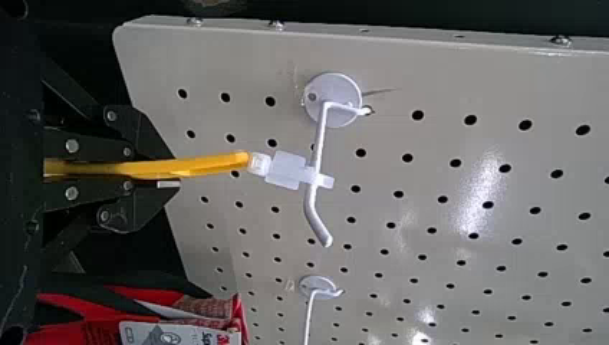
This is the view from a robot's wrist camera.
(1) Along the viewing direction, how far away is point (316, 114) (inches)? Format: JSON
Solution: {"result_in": 7.2}
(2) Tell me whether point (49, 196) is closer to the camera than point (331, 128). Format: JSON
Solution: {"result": true}
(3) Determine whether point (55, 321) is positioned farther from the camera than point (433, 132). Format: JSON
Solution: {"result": true}
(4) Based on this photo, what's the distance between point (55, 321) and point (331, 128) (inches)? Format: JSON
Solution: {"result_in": 9.8}
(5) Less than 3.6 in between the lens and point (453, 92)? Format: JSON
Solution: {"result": false}
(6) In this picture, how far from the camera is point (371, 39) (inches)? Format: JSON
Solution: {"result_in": 6.3}
